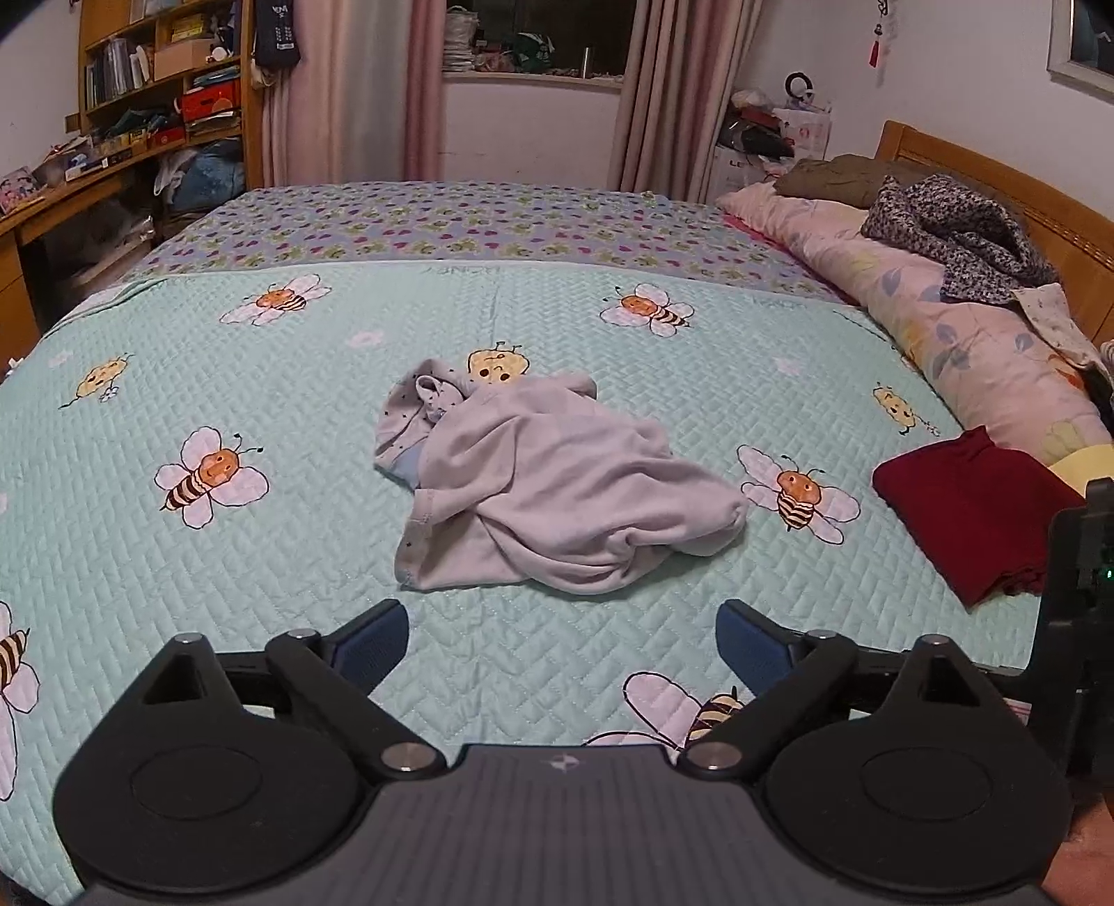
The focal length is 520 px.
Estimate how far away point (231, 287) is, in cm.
72.0
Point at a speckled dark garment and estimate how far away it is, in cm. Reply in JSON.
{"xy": [954, 231], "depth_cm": 75.4}
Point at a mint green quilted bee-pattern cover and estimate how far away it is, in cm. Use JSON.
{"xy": [208, 571], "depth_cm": 33.8}
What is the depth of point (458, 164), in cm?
207.2
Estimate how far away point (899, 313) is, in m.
0.788
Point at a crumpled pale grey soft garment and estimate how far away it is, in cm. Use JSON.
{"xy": [549, 495], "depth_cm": 39.4}
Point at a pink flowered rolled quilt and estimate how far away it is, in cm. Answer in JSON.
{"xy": [926, 306], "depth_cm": 72.4}
